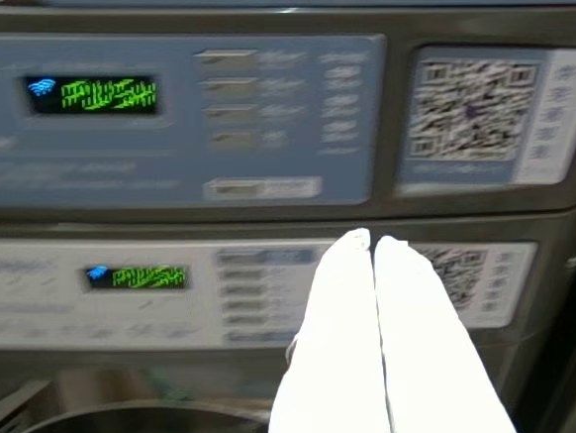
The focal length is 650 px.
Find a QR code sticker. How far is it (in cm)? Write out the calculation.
Location: (472, 98)
Edge pixels: (413, 108), (528, 112)
Size in pixels = √((528 − 413)² + (112 − 108)²) = 115 px
Real size ≈ 6.6 cm
Distance from the camera = focal length × real size ÷ size in pixels = 650 × 6.6 ÷ 115 = 37.3 cm
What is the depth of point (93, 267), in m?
0.434
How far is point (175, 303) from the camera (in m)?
0.459
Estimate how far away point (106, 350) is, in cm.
49.7
